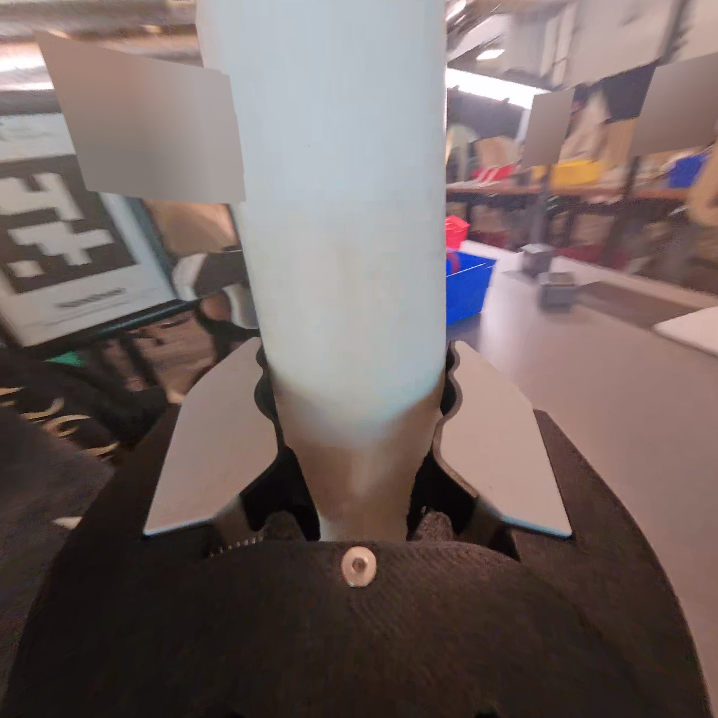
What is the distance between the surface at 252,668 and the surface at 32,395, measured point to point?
About 35.3 cm, straight-line.
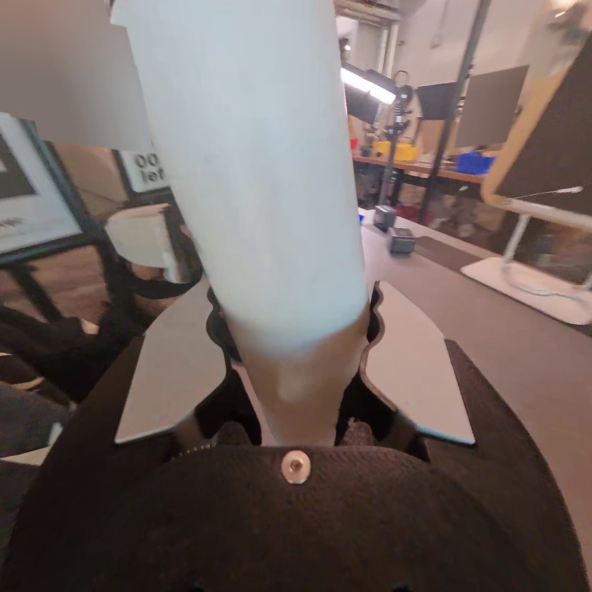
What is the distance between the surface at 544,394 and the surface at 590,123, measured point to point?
About 45.8 cm, straight-line.
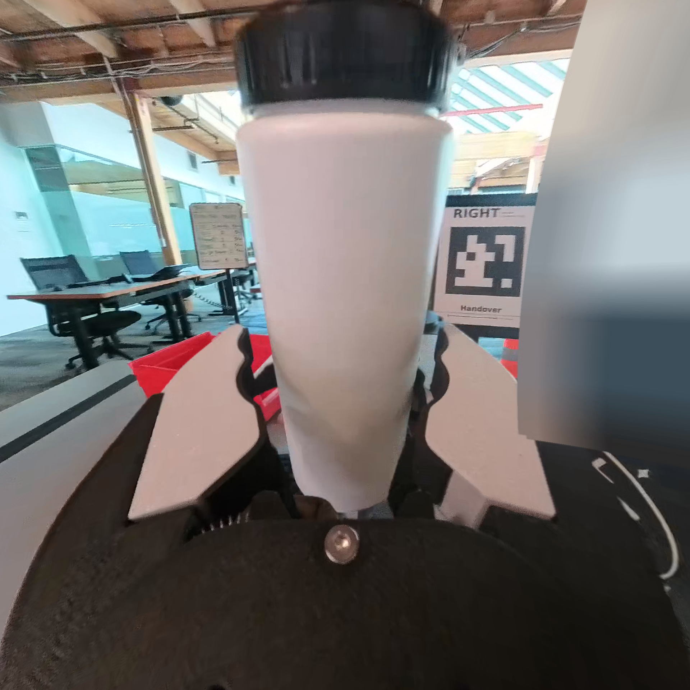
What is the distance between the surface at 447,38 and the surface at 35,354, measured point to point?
About 459.1 cm, straight-line.
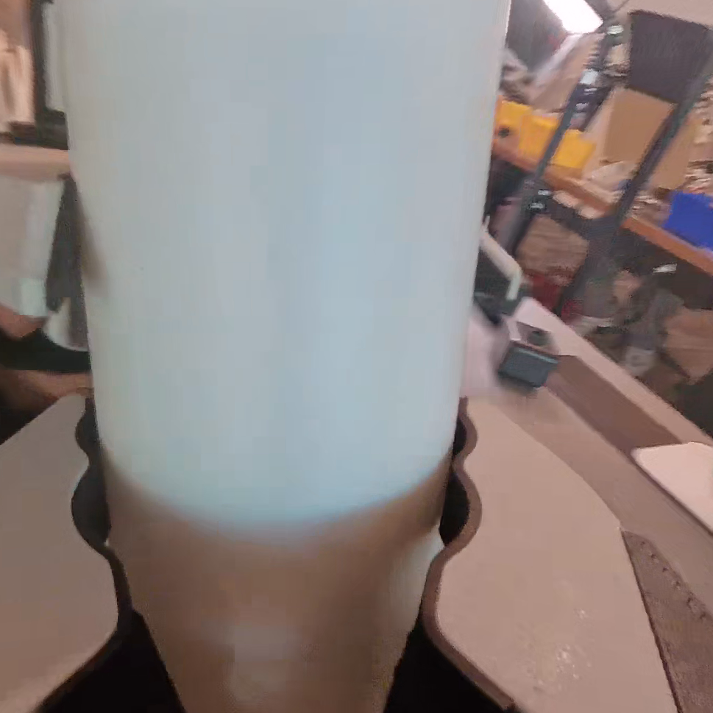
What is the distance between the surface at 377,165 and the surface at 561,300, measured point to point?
About 193.2 cm, straight-line.
